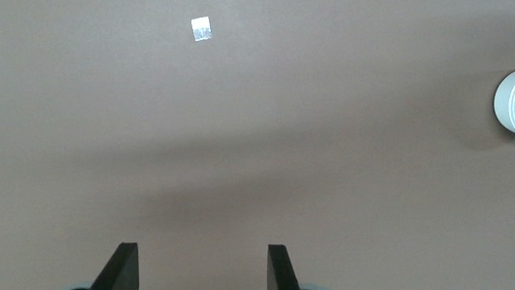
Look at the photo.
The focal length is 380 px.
How much higher or lower than the tool line is the small white tag, as seen by the wrist camera?
[1] up by 6.4 in
[2] down by 6.4 in
=> [1] up by 6.4 in
What is the distance between the camera and the small white tag?
[1] 20.9 in
[2] 10.6 in
[3] 5.4 in
=> [1] 20.9 in
What's the horizontal offset of the small white tag from the tool tip in this view?
[1] left by 1.1 in
[2] right by 1.1 in
=> [1] left by 1.1 in
